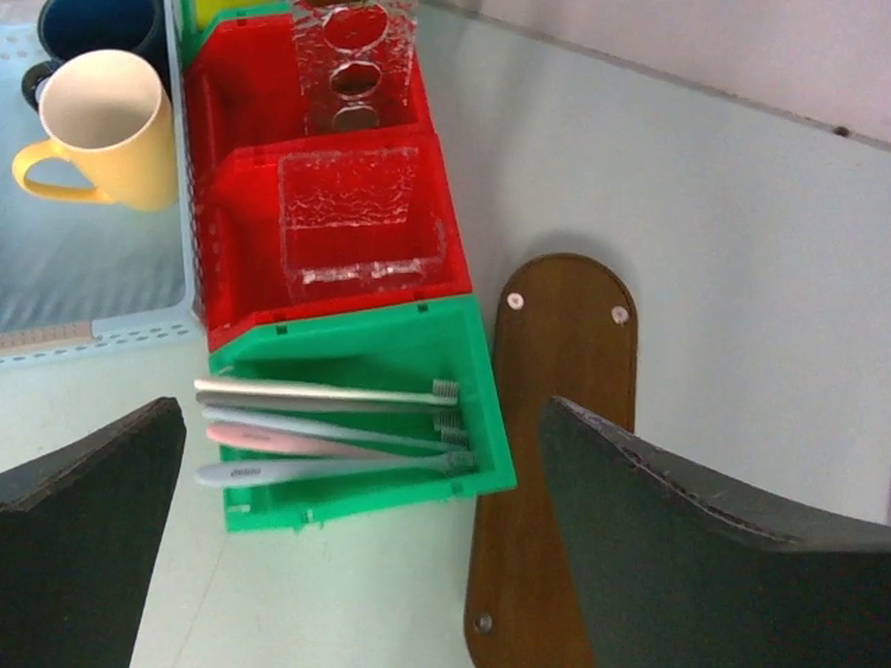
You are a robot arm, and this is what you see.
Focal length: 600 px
How far should the jaws open to grab the cream mug at (x=106, y=117) in cm? Number only.
8.4
Report the depth value at the cream mug at (x=106, y=117). Measure in cm. Number only.
42.1
